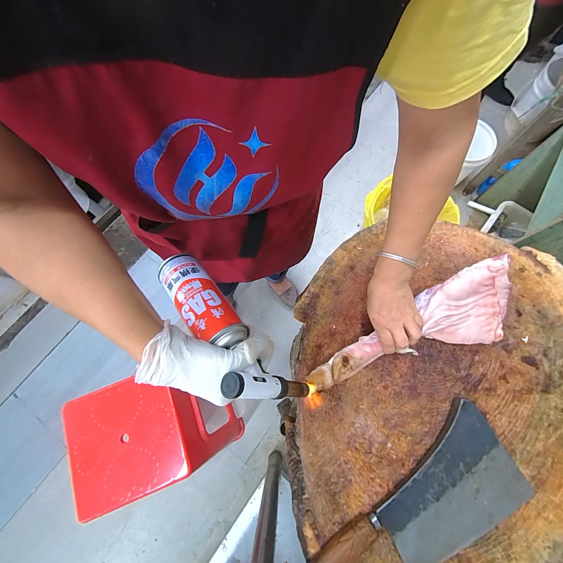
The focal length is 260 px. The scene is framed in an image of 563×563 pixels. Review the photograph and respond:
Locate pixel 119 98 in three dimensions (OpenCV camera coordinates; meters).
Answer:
(-0.102, -0.115, 0.164)

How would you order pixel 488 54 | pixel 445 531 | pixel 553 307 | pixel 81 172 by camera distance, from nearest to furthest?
1. pixel 81 172
2. pixel 488 54
3. pixel 445 531
4. pixel 553 307

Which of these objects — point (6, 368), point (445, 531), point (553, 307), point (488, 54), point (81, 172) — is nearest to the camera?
point (81, 172)

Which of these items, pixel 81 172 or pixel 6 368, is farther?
pixel 6 368

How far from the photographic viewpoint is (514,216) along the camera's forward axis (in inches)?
50.93

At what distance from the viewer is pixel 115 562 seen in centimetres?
113.7

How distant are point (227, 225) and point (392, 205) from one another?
24.6 centimetres

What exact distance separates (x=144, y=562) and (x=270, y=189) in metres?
1.647

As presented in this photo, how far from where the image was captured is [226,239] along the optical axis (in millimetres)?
406

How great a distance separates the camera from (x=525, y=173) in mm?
1238

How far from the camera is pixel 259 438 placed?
3.878ft

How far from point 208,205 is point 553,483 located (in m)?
0.726

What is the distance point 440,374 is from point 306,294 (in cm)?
31.3

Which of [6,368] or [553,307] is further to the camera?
[6,368]

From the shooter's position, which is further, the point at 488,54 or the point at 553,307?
the point at 553,307

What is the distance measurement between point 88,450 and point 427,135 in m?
1.030

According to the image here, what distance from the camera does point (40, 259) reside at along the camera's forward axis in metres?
0.228

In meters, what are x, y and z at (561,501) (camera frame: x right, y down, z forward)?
(0.480, 0.377, 0.449)

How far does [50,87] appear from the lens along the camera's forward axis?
14.1cm

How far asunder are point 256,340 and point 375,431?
0.324 metres

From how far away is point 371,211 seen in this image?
101.2 cm

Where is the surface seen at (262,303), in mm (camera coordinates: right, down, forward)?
(-100, 111, 1349)

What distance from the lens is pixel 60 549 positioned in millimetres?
1179
